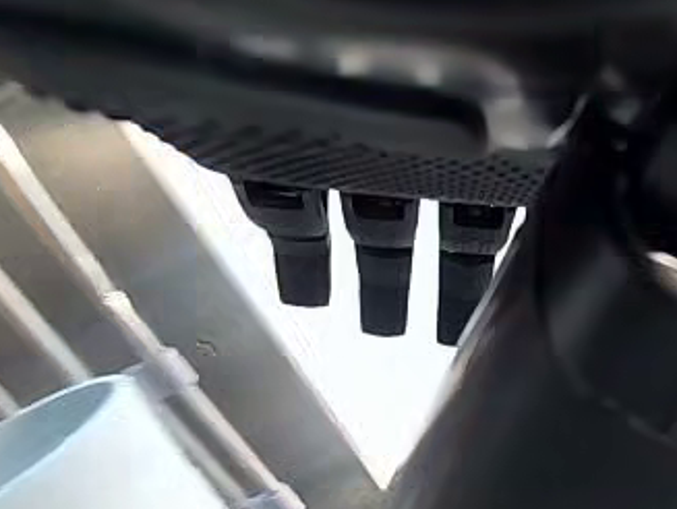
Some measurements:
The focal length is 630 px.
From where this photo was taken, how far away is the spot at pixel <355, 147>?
approx. 71 mm
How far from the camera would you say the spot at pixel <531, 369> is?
approx. 55 mm
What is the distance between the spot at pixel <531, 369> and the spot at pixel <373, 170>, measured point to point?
approx. 34 mm
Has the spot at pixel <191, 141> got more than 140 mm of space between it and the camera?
no
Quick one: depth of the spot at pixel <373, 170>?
approx. 80 mm
